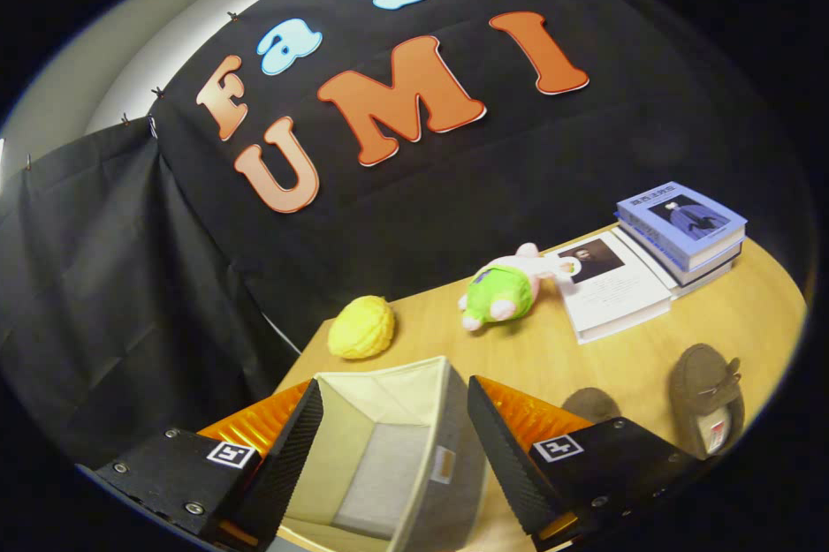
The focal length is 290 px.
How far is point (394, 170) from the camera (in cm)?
70.8
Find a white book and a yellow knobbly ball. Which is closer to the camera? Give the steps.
White book: pixel (611, 285), depth: about 37.2 cm
Yellow knobbly ball: pixel (362, 328), depth: about 57.9 cm
Comparison: 37.2 < 57.9
Closer to the camera: white book
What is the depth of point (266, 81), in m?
0.645
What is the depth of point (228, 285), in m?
0.953
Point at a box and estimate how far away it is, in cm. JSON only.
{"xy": [394, 464], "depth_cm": 30.5}
